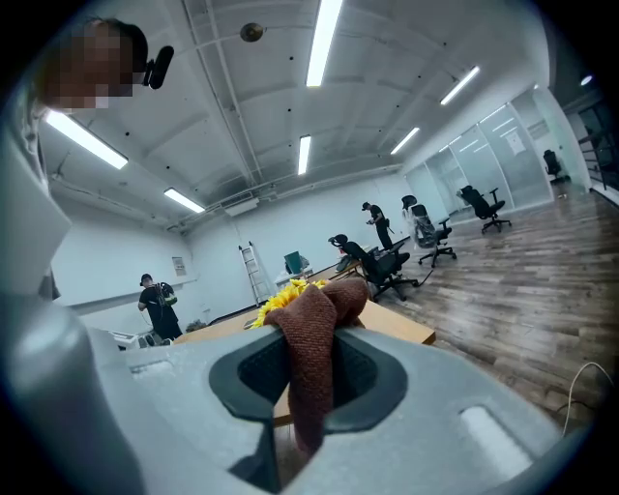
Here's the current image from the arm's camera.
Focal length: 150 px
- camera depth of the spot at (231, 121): 1.78 m
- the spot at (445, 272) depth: 1.59 m
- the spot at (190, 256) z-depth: 3.63 m
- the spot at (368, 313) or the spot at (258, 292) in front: the spot at (368, 313)
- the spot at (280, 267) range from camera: 3.98 m
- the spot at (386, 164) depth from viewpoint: 4.19 m
